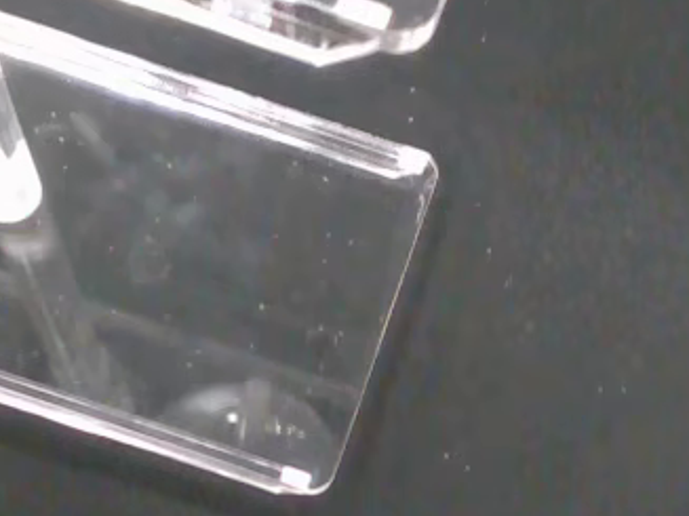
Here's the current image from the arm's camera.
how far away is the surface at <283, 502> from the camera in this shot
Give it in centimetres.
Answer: 30.2 centimetres
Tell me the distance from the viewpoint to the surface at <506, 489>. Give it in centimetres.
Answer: 30.6 centimetres
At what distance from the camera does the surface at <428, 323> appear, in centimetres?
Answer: 32.2 centimetres
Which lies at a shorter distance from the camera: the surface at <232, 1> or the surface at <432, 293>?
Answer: the surface at <232, 1>
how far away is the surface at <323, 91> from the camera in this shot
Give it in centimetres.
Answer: 34.9 centimetres
